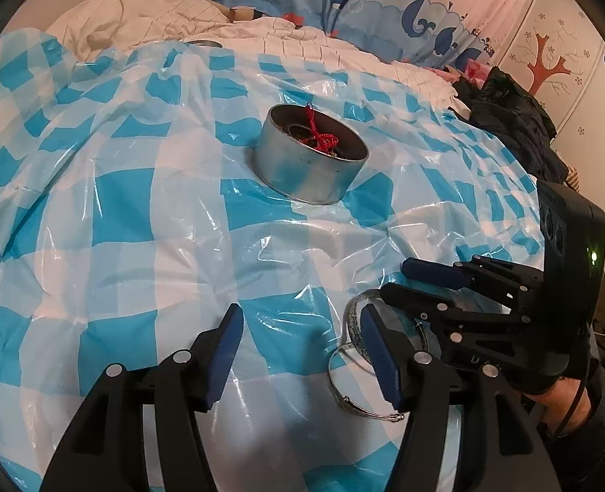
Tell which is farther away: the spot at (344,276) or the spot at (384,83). spot at (384,83)
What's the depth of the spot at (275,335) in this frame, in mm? 133
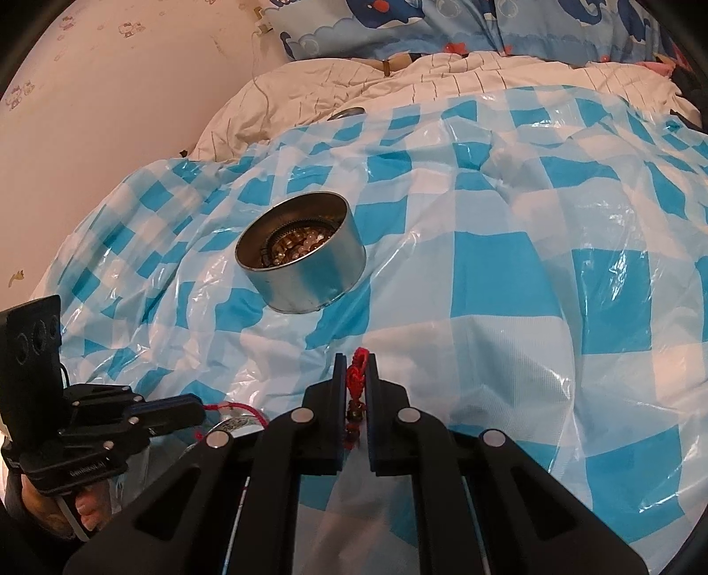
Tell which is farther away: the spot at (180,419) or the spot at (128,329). spot at (128,329)
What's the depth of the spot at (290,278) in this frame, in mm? 180
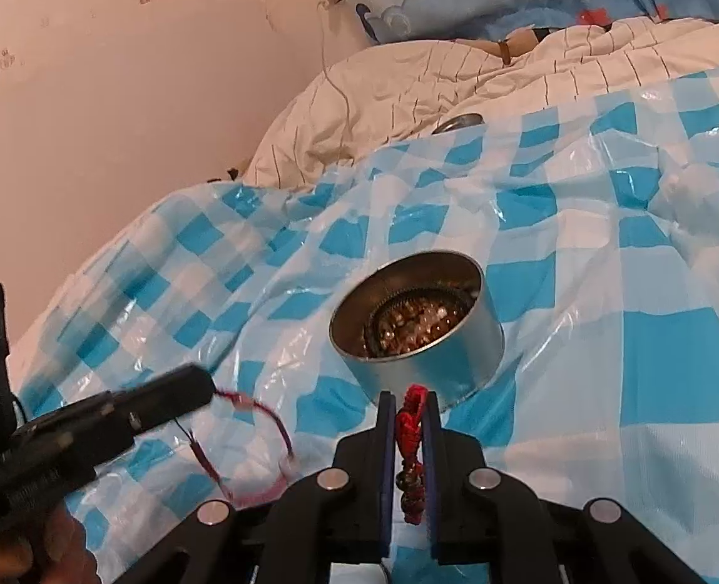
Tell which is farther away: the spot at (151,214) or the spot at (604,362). spot at (151,214)
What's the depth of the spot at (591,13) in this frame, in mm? 586
